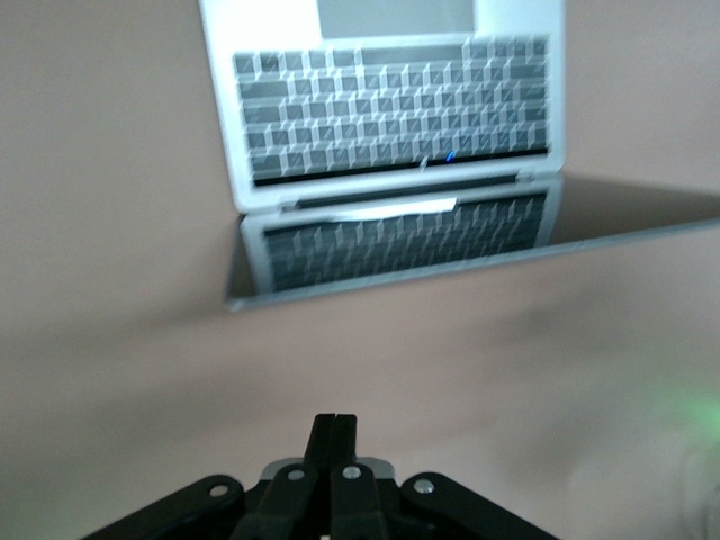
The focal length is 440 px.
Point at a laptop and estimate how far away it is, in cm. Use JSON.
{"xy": [394, 128], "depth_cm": 36.7}
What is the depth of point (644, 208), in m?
0.262
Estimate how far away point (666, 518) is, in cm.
56.6
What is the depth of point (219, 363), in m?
0.381
